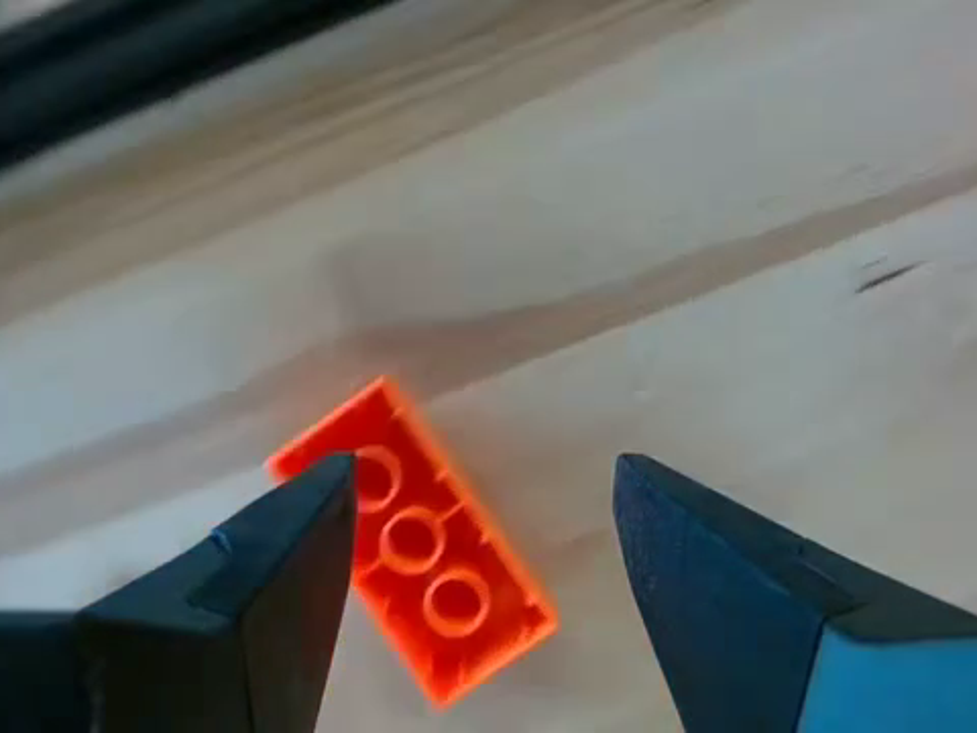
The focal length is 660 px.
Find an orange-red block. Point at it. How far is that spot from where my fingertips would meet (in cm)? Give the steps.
Where the fingertips would meet: at (497, 488), depth ≈ 11.0 cm
Orange-red block: at (416, 548), depth ≈ 14.1 cm
Ahead = object depth - fingertip depth = 14.1 - 11.0 = 3.1 cm
Right of the fingertips ≈ -1.4 cm
Down from the fingertips ≈ 1.9 cm
Straight-line distance = √(ahead² + right² + down²) = √(3.1² + (-1.4)² + 1.9²) = 3.9 cm
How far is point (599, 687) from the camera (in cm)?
15.5
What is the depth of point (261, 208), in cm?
16.1
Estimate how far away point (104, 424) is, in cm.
16.4
